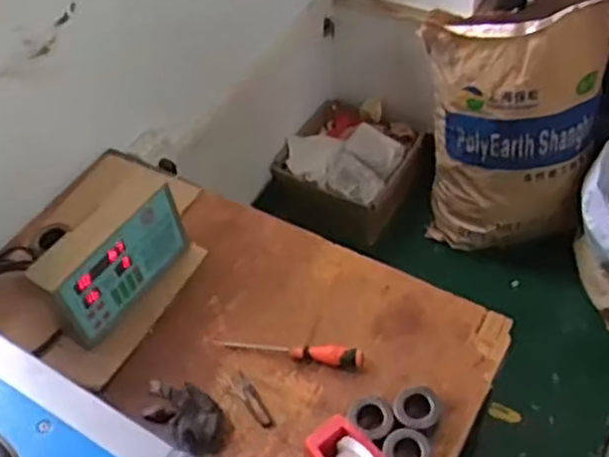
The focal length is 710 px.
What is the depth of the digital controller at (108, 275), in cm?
103.6
